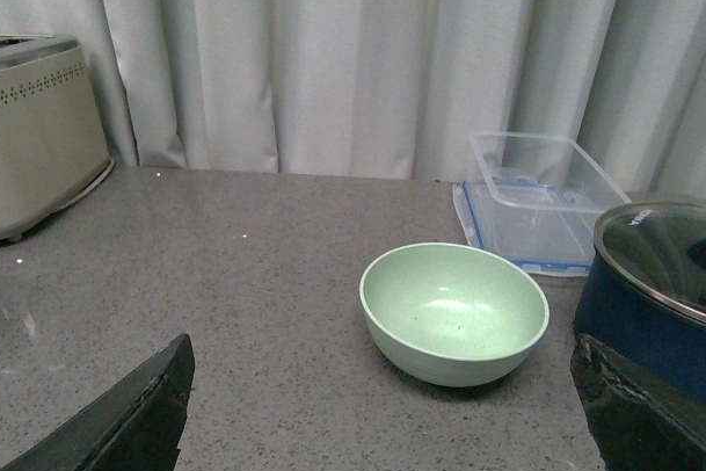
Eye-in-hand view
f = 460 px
Could you work out how far sideways the hand needs to shift to line up with the dark blue pot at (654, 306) in centimeters?
right: 19.4 centimeters

How far is the green bowl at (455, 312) from the end of the gripper fingers in centimeters?
about 31.0 centimeters

